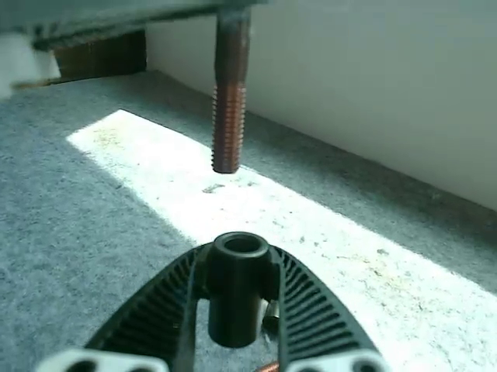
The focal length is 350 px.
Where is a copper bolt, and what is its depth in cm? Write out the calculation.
Position in the image: (234, 21)
Opposite edges: (214, 90), (245, 91)
Size in pixels = sqrt((245 - 214)**2 + (91 - 90)**2) = 31 px
Physical size ~ 1.0 cm
Depth = focal length * physical size / size in pixels = 350 * 1.0 / 31 = 11.3 cm
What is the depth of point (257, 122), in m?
0.568
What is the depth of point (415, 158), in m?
0.457
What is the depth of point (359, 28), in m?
0.443
